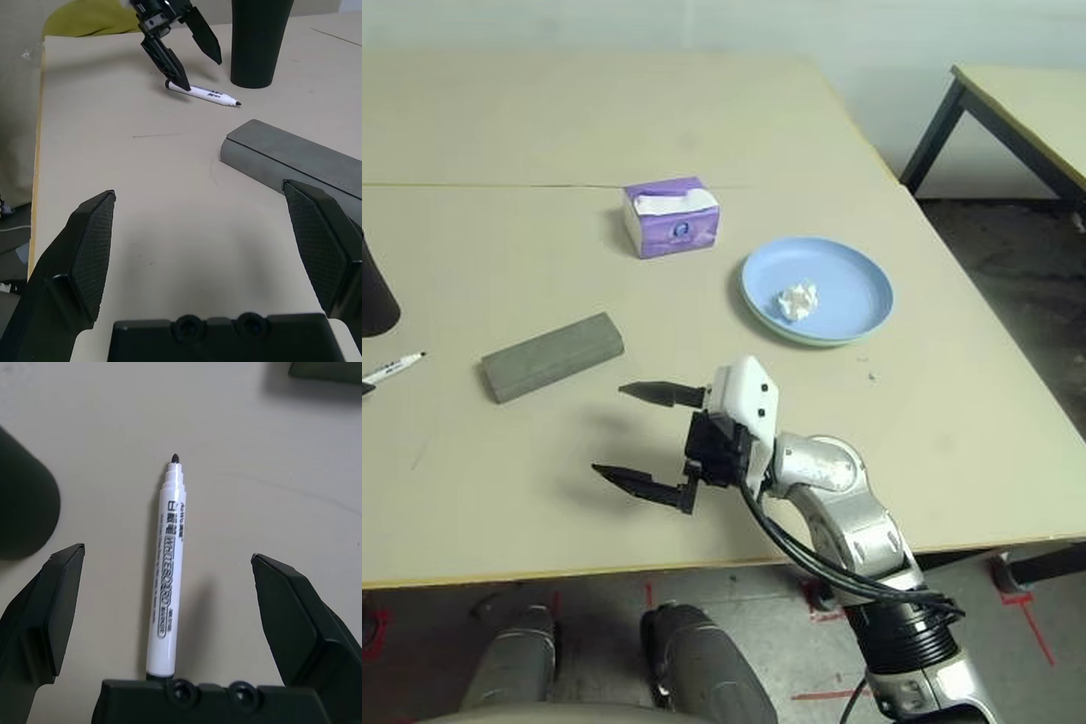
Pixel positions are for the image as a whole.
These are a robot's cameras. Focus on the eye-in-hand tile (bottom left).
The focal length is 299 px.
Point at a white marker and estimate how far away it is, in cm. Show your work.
Pixel: (167, 581)
Endpoints: (155, 565), (182, 567)
Span in pixels = √((182 - 155)² + (567 - 565)²) = 27 px
Physical span ≈ 1.4 cm
Depth = focal length × physical span / span in pixels = 299 × 1.4 / 27 = 15.5 cm
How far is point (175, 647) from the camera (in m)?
0.146
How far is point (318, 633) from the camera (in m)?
0.077
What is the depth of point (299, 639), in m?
0.085
